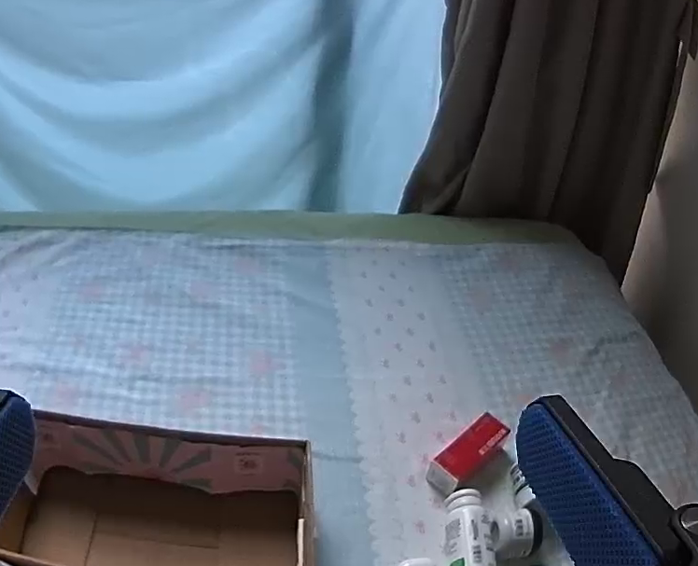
Point (73, 112) has a depth from the camera of 1.068 metres.
Of the two, point (535, 227) and point (582, 300), the one nearest the camera is point (582, 300).
From where the picture was taken, point (407, 257) is about 0.959 metres away.
The distance between the lens and point (86, 131) is 1.100 metres.
A string stretched from point (535, 227) to point (27, 170) would measure 1.101 metres.
In this image, point (27, 170) is behind point (72, 6) by roughly 0.196 metres.
In the real scene, point (407, 257) and point (73, 112) are separated by 0.751 metres, point to point.
